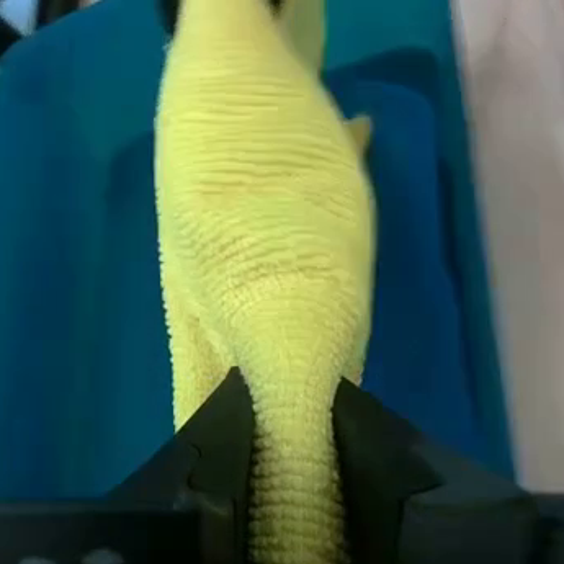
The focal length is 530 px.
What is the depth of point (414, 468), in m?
0.06
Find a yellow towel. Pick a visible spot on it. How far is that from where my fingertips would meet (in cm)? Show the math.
Where the fingertips would meet: pixel (279, 392), depth ≈ 11.0 cm
Yellow towel: pixel (264, 187), depth ≈ 10.5 cm
Ahead = object depth - fingertip depth = 10.5 - 11.0 = -0.5 cm
Right of the fingertips ≈ -0.3 cm
Down from the fingertips ≈ -4.1 cm
Distance = sqrt(ahead^2 + right^2 + down^2) = sqrt((-0.5)^2 + (-0.3)^2 + (-4.1)^2) = 4.1 cm
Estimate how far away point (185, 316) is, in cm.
11.2
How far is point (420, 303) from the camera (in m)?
0.17
